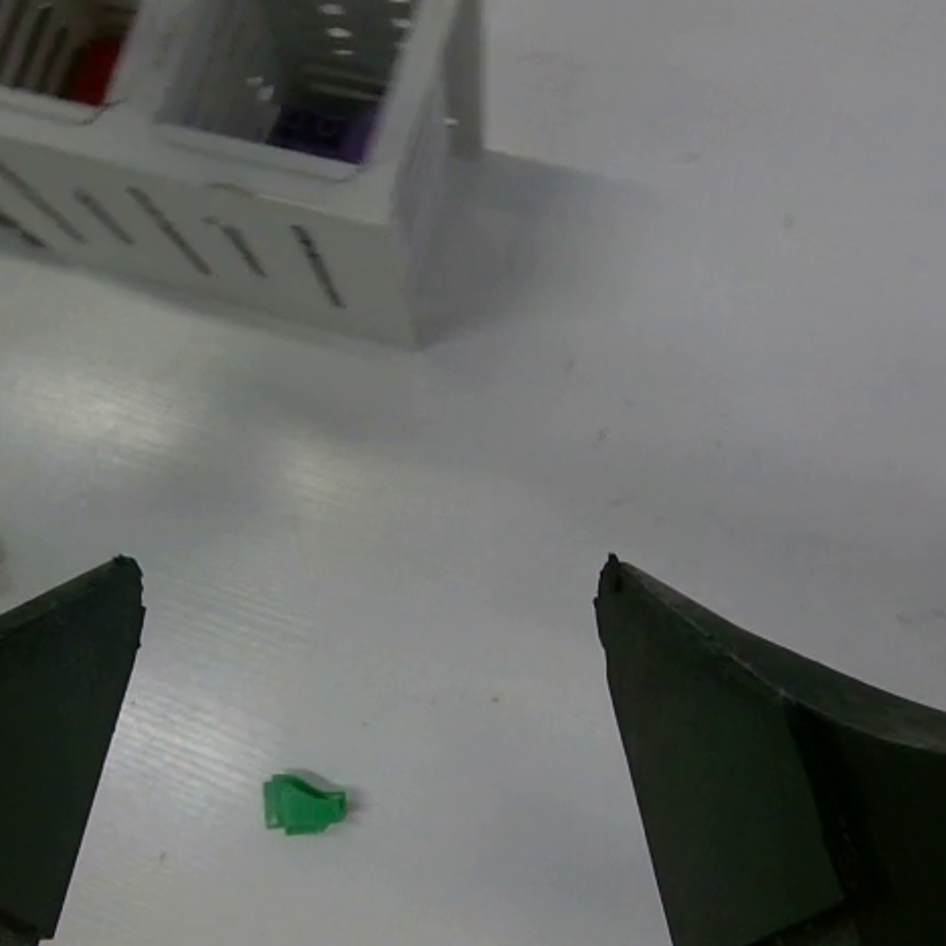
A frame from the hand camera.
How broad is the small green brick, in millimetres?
21 millimetres.
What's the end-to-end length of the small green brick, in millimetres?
35 millimetres.
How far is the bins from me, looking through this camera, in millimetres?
254 millimetres.
